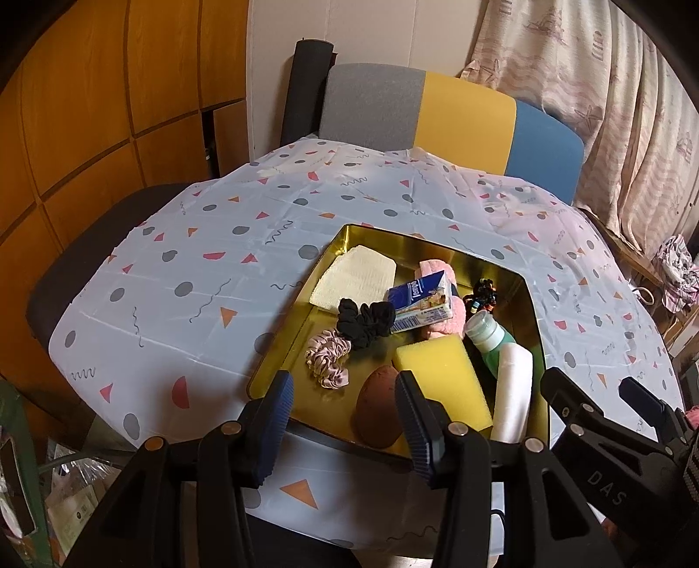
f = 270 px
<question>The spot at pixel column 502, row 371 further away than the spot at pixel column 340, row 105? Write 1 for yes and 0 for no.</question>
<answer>0</answer>
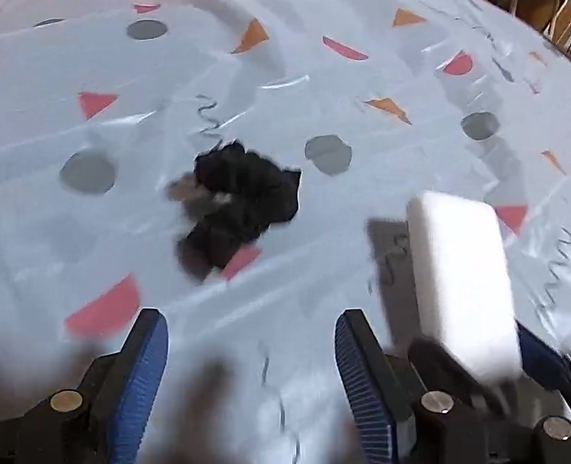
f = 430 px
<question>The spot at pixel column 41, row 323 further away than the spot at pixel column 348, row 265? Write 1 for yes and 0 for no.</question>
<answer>0</answer>
